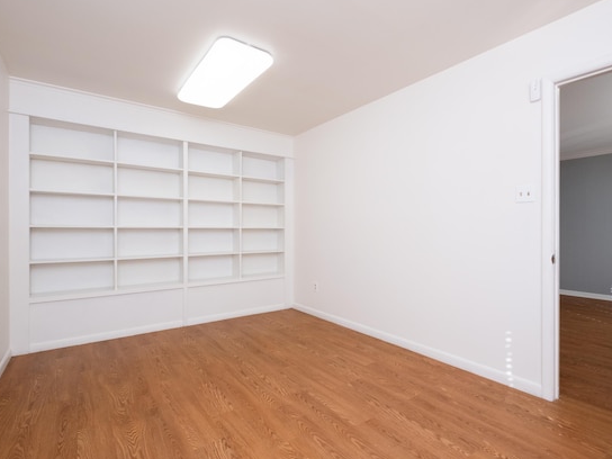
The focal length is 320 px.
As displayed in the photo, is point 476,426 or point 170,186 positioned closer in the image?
point 476,426

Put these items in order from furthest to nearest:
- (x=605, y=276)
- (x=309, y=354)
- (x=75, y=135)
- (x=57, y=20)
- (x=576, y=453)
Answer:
(x=605, y=276)
(x=75, y=135)
(x=309, y=354)
(x=57, y=20)
(x=576, y=453)

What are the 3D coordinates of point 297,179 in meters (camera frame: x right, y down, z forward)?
(-0.11, -0.71, 4.52)

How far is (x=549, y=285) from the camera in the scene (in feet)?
6.46

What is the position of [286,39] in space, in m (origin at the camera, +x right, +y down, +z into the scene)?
(-0.13, -1.33, 2.23)

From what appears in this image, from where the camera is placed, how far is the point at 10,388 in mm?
2334

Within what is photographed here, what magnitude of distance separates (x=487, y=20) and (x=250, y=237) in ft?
11.5

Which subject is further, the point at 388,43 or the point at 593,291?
the point at 593,291

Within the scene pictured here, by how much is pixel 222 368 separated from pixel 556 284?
2.51m

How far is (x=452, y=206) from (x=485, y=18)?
130cm

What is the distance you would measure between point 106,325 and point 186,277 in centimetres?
87

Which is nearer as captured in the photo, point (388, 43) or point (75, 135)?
point (388, 43)

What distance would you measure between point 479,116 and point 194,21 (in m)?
2.13

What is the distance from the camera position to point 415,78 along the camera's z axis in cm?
275

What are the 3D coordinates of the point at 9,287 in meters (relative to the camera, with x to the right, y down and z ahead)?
(-2.56, 0.50, 2.92)

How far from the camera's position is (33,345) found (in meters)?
3.05

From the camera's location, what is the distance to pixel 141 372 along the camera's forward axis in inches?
100

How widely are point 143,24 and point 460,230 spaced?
2689 mm

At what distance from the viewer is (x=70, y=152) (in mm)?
3420

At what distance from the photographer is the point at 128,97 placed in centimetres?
332

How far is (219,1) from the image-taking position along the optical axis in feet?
6.20

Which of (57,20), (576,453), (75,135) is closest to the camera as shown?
(576,453)

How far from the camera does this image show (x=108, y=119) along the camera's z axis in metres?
3.36
